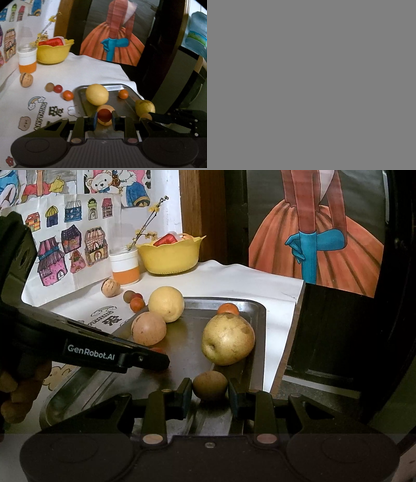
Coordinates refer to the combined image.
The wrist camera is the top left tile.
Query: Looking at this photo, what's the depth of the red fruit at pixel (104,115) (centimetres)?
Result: The camera is 14.5 cm from the red fruit at pixel (104,115).
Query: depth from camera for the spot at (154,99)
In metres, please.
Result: It's 0.846 m away.
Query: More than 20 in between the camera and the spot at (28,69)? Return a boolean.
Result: false
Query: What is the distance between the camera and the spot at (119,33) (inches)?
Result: 28.1 in from the camera.
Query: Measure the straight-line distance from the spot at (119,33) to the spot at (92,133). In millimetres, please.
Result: I get 799 mm.
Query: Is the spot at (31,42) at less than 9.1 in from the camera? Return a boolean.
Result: false
